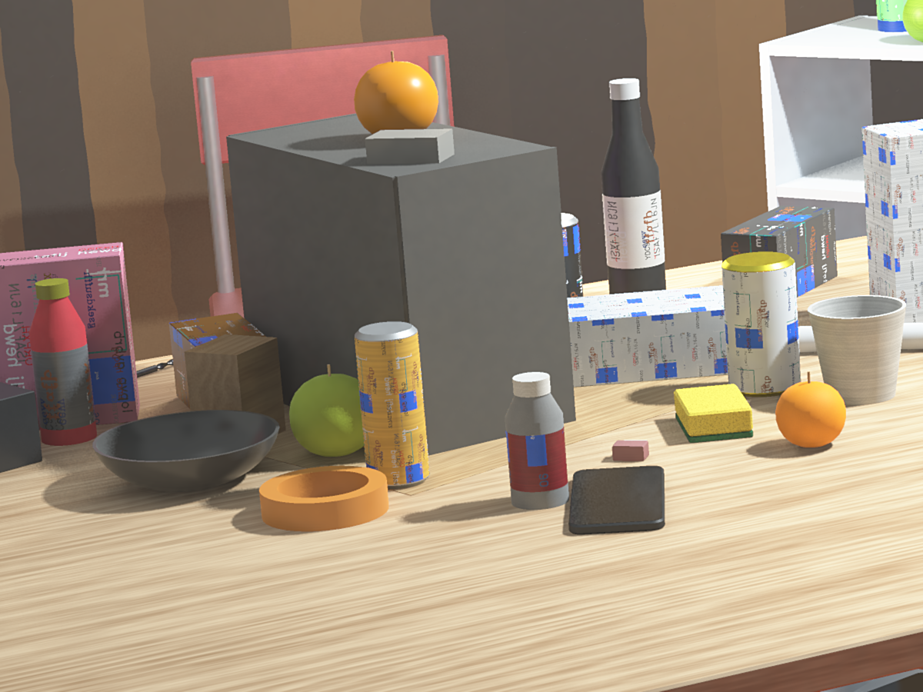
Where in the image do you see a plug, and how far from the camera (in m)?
(630, 450), 2.520 m

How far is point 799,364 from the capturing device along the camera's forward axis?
270.1 centimetres

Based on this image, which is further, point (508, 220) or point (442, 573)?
point (508, 220)

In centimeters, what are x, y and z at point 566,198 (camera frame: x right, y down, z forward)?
(19.8, -27.8, 560.1)

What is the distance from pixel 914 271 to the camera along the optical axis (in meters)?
2.861

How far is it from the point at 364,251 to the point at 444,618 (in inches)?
20.46

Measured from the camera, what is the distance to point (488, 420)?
2.612m

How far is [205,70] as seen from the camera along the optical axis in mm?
4833

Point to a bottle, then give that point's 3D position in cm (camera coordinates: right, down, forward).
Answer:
[535,445], at (6.0, 8.0, 239.5)

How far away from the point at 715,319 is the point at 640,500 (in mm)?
415

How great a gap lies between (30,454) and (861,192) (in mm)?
1481

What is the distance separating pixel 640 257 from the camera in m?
3.064

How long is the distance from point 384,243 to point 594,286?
0.655 m

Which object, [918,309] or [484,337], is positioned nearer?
[484,337]

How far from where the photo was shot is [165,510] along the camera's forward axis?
2.488 metres

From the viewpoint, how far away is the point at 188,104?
5.486m

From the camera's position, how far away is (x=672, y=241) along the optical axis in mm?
5642

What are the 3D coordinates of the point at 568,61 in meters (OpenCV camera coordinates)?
(0.199, -0.531, 5.541)
